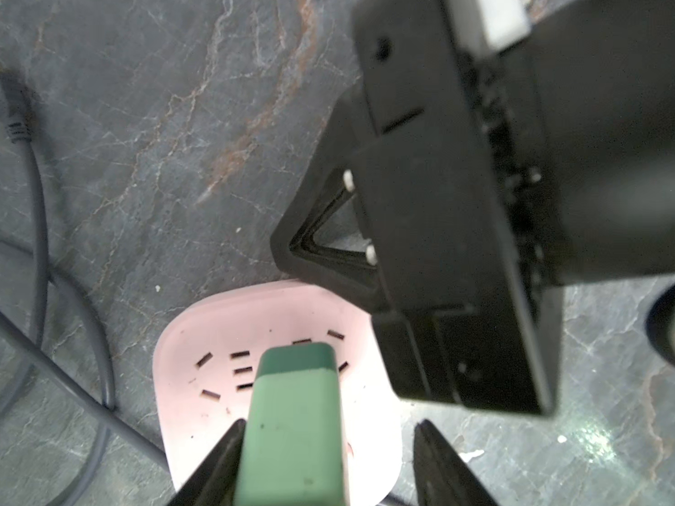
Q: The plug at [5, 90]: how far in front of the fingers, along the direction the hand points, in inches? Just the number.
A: 3.2
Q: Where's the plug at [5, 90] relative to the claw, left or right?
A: left
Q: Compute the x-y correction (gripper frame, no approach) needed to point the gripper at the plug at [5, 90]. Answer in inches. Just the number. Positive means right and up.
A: (-5.4, 3.5)
